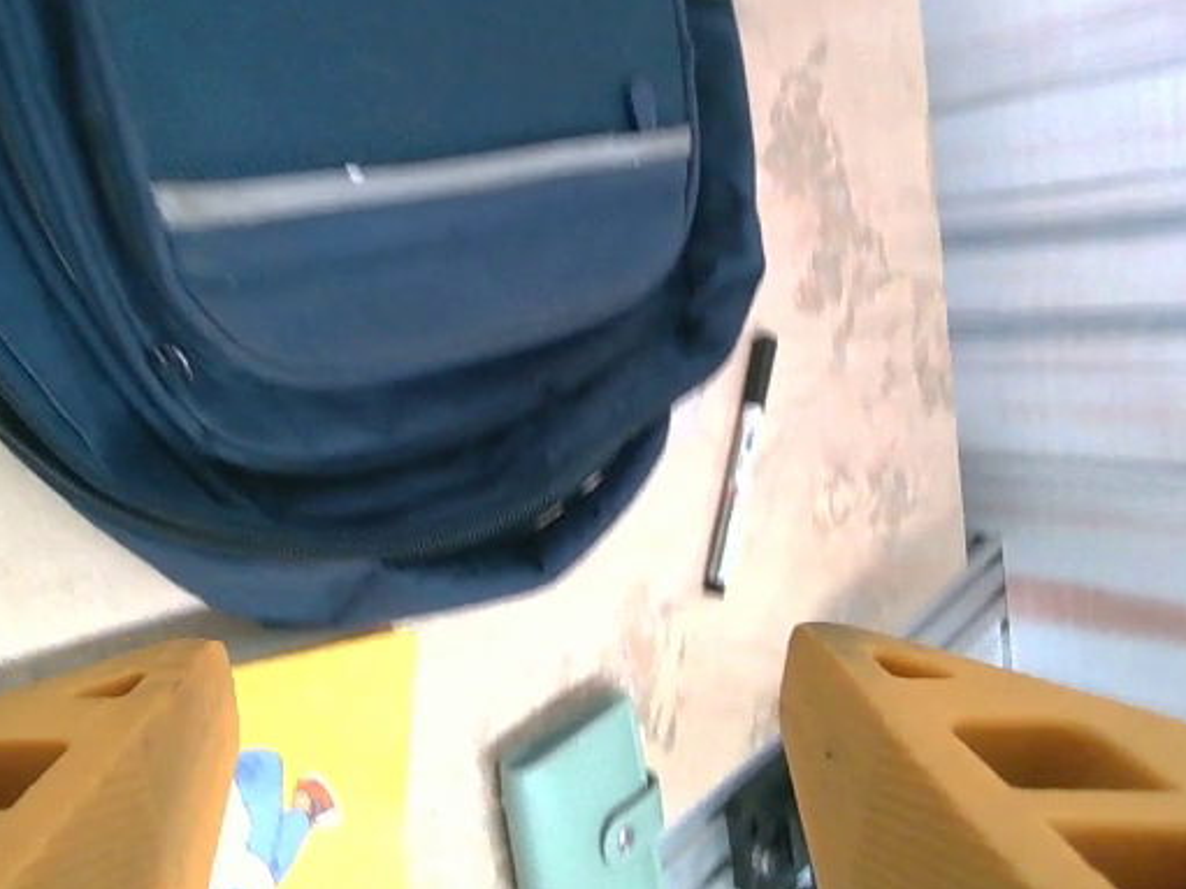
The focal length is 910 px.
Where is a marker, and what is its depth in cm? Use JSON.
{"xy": [725, 551], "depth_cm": 46.7}
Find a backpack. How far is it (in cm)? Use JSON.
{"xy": [281, 145], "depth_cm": 22.8}
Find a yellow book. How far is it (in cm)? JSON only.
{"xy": [319, 801], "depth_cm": 28.9}
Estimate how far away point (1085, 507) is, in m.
0.690
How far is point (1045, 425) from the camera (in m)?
0.700
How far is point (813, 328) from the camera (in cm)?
54.6
